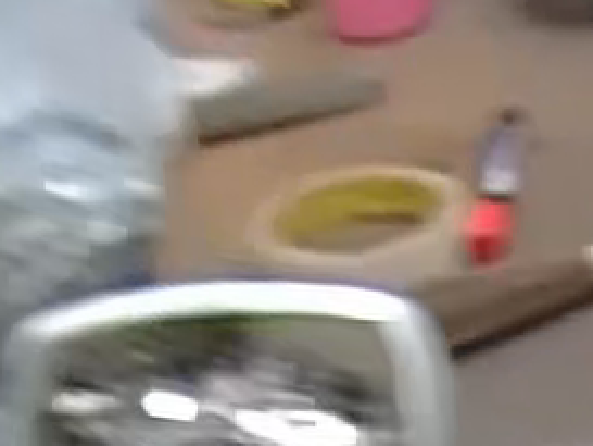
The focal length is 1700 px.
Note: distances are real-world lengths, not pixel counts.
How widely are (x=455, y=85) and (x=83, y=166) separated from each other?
0.322 metres

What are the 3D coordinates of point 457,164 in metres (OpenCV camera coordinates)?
(0.077, -0.028, 0.810)

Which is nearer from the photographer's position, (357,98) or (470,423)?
(470,423)

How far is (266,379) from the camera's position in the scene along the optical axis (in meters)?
0.562

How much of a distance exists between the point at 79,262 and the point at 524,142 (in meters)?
0.280

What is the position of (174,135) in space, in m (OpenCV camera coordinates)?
(-0.064, -0.046, 0.910)

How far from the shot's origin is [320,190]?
0.803 m

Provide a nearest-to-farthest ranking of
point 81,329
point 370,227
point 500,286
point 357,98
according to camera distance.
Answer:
1. point 81,329
2. point 500,286
3. point 370,227
4. point 357,98

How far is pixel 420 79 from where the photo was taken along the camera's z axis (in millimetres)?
928

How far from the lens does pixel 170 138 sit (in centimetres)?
89.8

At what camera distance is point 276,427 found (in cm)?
53.9

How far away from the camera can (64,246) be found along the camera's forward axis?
61.4 cm

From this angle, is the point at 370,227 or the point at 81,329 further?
the point at 370,227

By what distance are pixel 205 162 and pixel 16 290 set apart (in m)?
0.311

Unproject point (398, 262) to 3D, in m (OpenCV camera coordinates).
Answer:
(0.044, 0.017, 0.731)

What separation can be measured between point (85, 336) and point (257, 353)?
58 millimetres

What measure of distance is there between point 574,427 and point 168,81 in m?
0.387

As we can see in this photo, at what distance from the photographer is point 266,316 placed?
1.813 feet

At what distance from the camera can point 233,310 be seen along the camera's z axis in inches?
21.85

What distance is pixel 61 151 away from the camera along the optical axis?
25.16 inches

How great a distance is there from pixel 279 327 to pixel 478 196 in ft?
0.834

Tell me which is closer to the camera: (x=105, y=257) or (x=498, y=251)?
(x=105, y=257)

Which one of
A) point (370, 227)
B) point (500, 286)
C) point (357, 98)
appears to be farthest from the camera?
point (357, 98)
